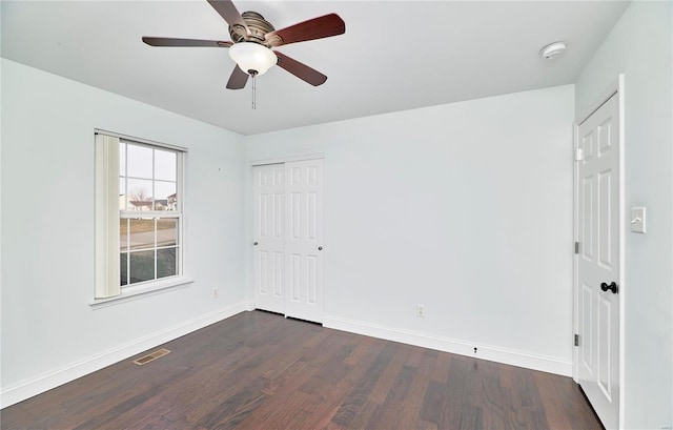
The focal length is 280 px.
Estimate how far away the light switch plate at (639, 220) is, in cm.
145.9
